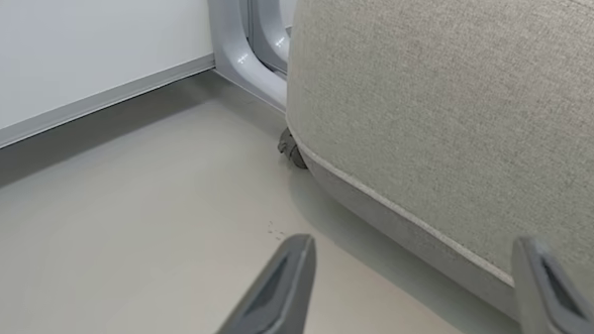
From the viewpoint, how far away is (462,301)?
1.632 ft

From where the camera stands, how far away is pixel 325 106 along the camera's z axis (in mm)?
452

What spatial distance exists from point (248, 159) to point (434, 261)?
29.8cm

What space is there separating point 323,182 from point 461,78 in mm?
214

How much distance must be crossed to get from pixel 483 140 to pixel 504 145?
17 millimetres

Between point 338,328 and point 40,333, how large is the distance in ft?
0.869

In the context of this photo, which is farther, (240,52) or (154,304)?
(240,52)

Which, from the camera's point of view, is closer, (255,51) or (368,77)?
(368,77)

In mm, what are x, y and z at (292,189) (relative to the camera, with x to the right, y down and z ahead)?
(-4, 28, 625)

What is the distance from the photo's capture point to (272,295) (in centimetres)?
8.8

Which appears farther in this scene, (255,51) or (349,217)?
(255,51)

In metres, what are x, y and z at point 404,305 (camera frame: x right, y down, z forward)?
(0.111, 0.144, 0.494)

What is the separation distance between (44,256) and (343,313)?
30.3cm

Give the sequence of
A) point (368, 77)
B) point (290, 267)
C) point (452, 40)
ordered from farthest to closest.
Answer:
point (368, 77) → point (452, 40) → point (290, 267)

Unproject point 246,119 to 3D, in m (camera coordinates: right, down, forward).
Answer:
(-0.066, -0.065, 0.731)

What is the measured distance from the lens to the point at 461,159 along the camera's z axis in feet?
1.194

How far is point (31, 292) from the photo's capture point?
1.649ft

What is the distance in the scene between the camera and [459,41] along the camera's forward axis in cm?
33.8

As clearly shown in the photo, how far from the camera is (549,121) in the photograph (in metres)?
0.304

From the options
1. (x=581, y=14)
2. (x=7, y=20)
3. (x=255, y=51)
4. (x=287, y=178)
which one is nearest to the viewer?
(x=581, y=14)

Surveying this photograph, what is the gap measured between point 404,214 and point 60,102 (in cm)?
39.9

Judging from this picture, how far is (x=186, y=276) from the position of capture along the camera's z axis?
0.519 m

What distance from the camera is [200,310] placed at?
19.21 inches
